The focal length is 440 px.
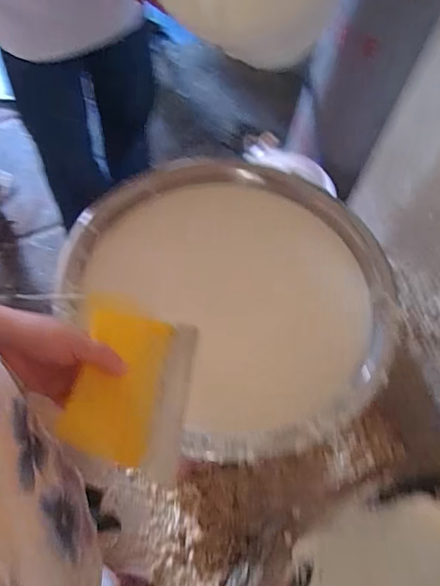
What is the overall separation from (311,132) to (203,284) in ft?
2.743

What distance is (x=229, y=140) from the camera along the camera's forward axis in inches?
78.55

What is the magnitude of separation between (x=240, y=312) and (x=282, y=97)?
4.239 ft

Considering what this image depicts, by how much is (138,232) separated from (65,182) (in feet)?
4.362

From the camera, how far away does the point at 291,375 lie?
78.2 cm

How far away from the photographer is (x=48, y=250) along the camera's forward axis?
168.3 cm

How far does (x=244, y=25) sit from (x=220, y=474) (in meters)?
1.211

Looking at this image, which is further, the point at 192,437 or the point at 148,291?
the point at 148,291

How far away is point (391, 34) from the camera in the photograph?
43.74 inches

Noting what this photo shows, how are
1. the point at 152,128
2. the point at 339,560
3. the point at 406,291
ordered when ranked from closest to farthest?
the point at 339,560, the point at 406,291, the point at 152,128

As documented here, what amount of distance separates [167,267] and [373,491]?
0.527 metres

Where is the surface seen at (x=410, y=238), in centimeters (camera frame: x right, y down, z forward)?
(44.0, -12.5, 105.8)

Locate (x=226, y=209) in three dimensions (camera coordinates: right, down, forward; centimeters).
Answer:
(1.3, -16.7, 90.6)

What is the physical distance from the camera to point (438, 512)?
571 mm

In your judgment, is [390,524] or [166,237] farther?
[166,237]

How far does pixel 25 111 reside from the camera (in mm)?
1867

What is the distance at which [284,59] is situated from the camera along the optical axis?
4.259 ft

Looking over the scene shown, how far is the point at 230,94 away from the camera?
79.09 inches

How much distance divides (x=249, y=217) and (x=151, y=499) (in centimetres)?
81.9

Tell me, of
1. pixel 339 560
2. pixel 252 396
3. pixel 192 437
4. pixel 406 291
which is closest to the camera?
pixel 339 560

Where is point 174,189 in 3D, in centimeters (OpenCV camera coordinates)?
(-9.3, -21.0, 91.5)

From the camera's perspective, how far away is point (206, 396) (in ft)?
2.662

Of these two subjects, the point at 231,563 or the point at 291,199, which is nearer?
the point at 291,199
